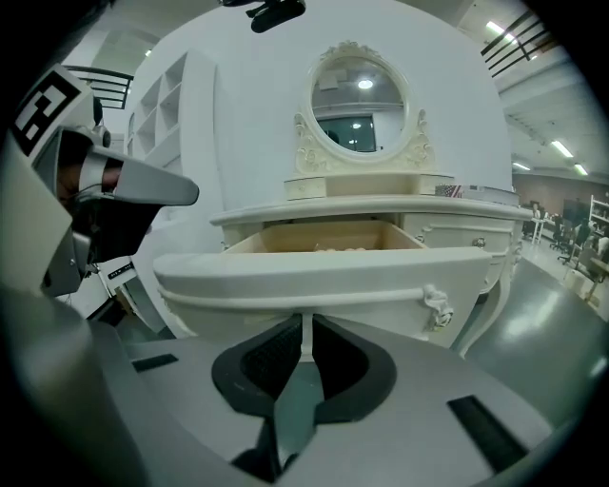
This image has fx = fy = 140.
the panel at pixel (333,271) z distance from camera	97 mm
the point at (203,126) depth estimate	590 mm
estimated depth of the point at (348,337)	69 mm
